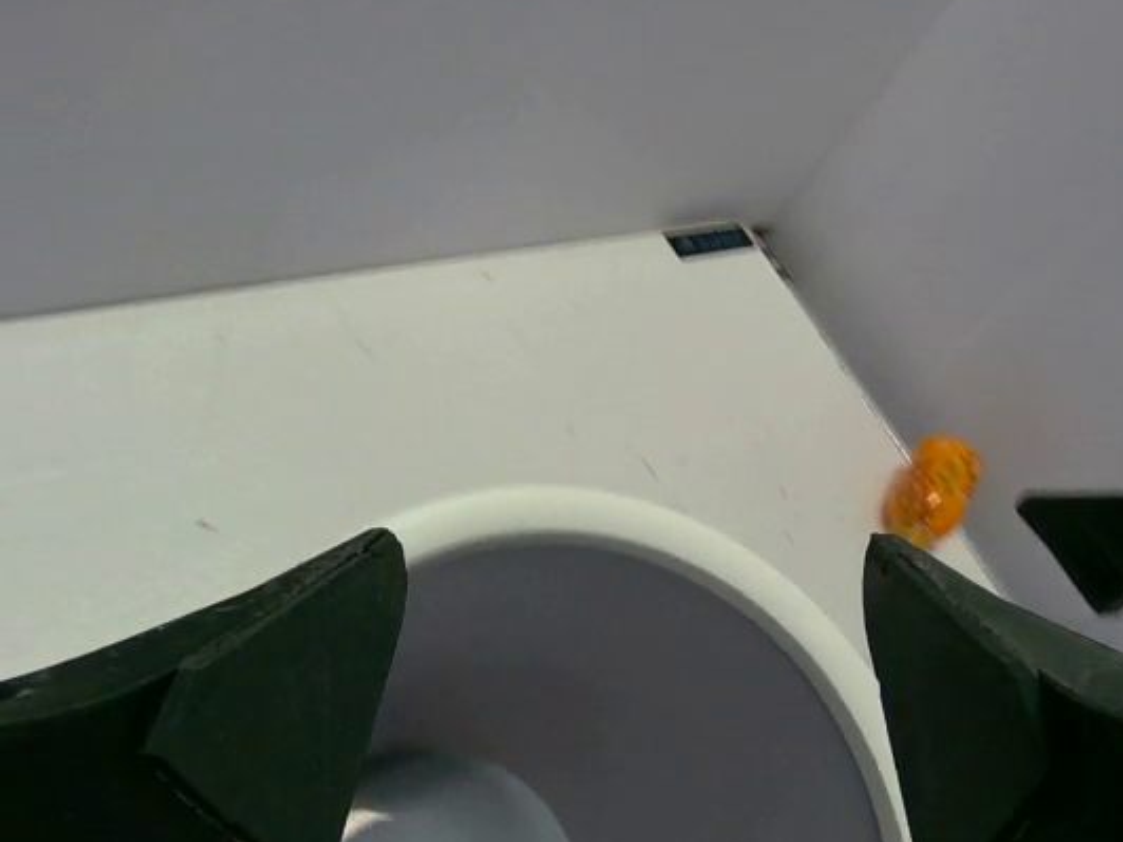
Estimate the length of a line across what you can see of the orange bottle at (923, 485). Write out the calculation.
Real size ≈ 6.8 cm
Edges: (897, 472), (965, 506)
Size in the image = √((965 − 897)² + (506 − 472)²) = 76 px
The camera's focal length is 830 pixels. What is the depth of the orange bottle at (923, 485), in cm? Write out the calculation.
Distance from the camera = focal length × real size ÷ size in the image = 830 × 6.8 ÷ 76 = 74.3 cm
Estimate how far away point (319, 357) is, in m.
0.58
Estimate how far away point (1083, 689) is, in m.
0.08
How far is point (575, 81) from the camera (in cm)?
58.0
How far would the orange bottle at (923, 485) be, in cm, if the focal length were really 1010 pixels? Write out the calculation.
Distance from the camera = focal length × real size ÷ size in the image = 1010 × 6.8 ÷ 76 = 90.4 cm
